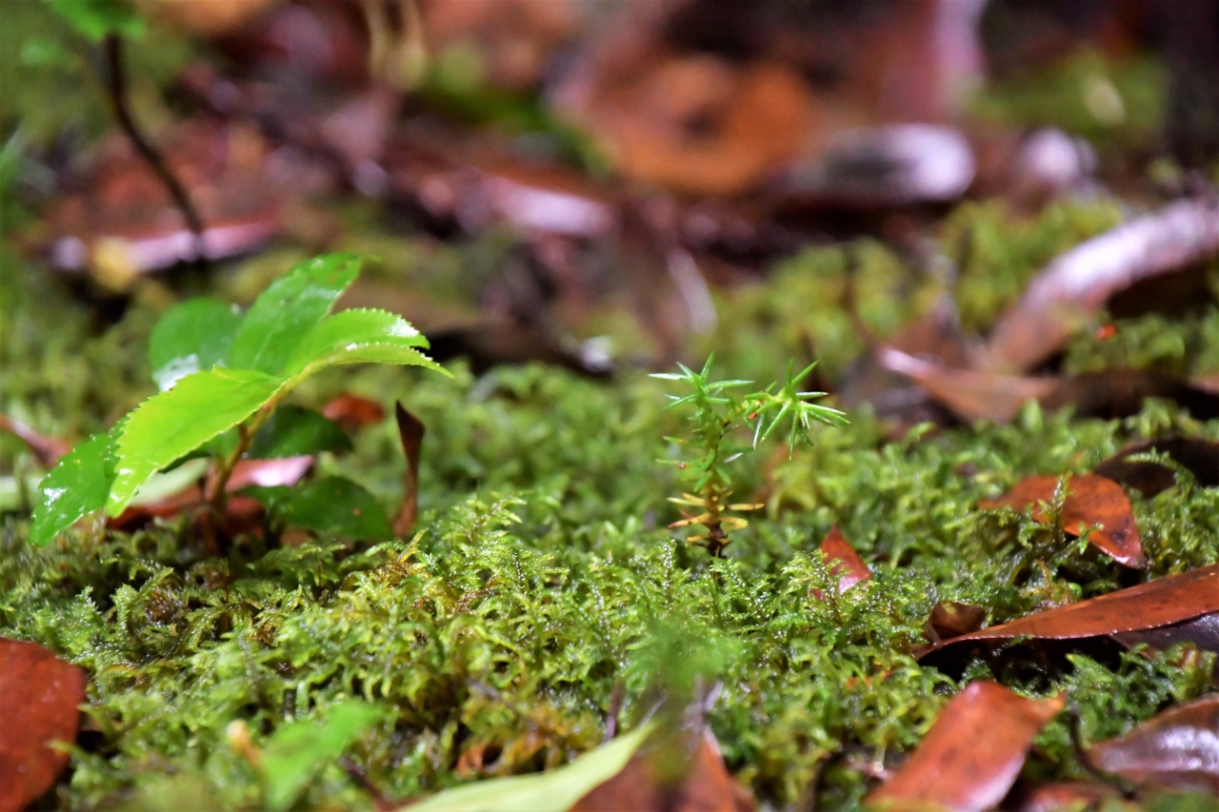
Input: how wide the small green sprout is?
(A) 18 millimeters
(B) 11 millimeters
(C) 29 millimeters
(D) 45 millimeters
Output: C
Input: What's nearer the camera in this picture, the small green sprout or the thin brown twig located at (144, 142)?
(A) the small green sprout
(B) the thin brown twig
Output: A
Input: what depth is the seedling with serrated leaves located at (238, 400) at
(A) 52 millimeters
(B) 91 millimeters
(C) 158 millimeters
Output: C
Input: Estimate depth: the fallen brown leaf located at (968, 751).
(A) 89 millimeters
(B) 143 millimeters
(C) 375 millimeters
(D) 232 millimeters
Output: B
